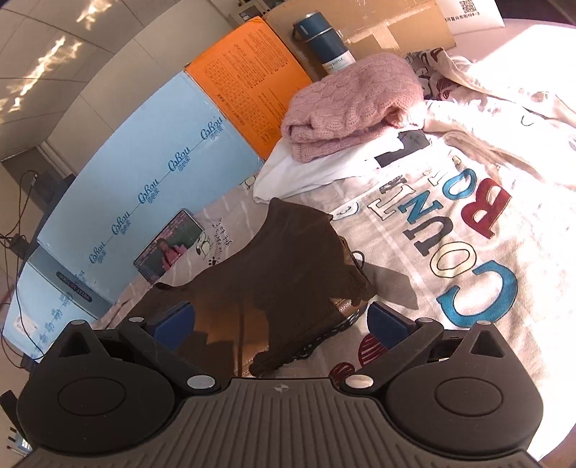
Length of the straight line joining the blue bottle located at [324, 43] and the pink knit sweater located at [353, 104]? 9.3 in
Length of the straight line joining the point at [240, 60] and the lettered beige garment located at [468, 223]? 20.5 in
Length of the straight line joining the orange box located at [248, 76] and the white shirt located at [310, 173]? 12.0 in
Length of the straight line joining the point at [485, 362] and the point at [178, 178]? 20.9 in
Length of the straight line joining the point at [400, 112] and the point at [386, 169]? 2.9 in
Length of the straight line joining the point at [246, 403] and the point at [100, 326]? 24.4 in
